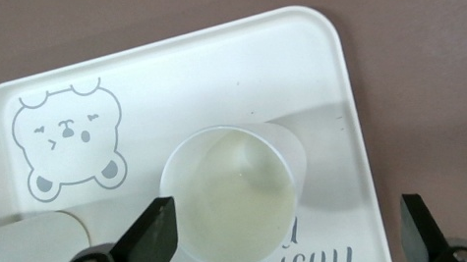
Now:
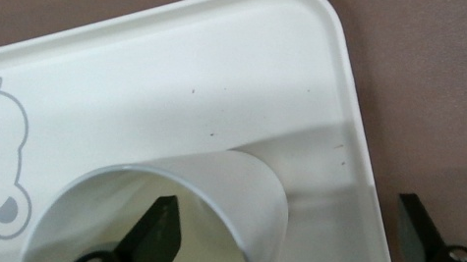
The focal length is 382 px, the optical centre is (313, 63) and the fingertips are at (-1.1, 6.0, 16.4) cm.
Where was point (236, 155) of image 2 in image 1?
[269, 126]
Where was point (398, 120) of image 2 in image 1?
[378, 98]
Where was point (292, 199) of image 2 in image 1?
[309, 153]
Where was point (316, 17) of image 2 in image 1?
[320, 31]
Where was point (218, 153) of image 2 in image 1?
[257, 125]
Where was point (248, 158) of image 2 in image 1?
[278, 127]
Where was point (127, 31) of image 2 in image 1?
[189, 43]
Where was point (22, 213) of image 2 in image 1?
[120, 171]
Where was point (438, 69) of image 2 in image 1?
[405, 63]
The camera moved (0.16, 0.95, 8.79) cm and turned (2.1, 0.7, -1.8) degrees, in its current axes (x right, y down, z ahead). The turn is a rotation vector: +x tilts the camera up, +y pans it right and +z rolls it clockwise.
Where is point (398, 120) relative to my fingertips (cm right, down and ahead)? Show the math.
In image 1: (378, 98)
Lens distortion: small
With the camera's turn undone = (378, 98) rotated by (-2.1, -0.7, 1.8) degrees = (372, 114)
Parallax in x = 372 − 398 = -26 px
Pixels from centre = 372 − 313 = 59 px
Depth = (focal length × move right − pixels from centre × move ahead) / parallax = (382 × 0.16 − 59 × 8.79) / (-26) = (61.12 − 518.61) / (-26) = -457.49 / (-26) = 17.6 cm
Right of the camera = (x − centre x) × depth / focal length = (398 − 313) × 17.6 / 382 = 3.9 cm
Down from the camera = (y − centre y) × depth / focal length = (120 − 63) × 17.6 / 382 = 2.6 cm
From the fingertips = (right, down, depth) − fingertips = (3.9, 2.6, 17.6) − (-1.1, 6.0, 16.4) = (5.0, -3.4, 1.2) cm
Would the fingertips close on that exact spot? no
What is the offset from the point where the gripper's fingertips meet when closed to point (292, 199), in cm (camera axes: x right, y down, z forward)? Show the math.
In image 1: (309, 153)
Lens distortion: small
With the camera's turn undone = (309, 153) rotated by (-2.1, -0.7, 1.8) degrees = (301, 168)
Parallax in y = 168 − 199 = -31 px
Pixels from centre = 168 − 63 = 105 px
Depth = (focal length × move down − pixels from centre × move ahead) / parallax = (382 × 0.95 − 105 × 8.79) / (-31) = (362.9 − 922.95) / (-31) = -560.05 / (-31) = 18.1 cm
Right of the camera = (x − centre x) × depth / focal length = (292 − 313) × 18.1 / 382 = -1.0 cm
Down from the camera = (y − centre y) × depth / focal length = (199 − 63) × 18.1 / 382 = 6.4 cm
From the fingertips = (right, down, depth) − fingertips = (-1.0, 6.4, 18.1) − (-1.1, 6.0, 16.4) = (0.1, 0.4, 1.7) cm
Would the fingertips close on that exact spot? no
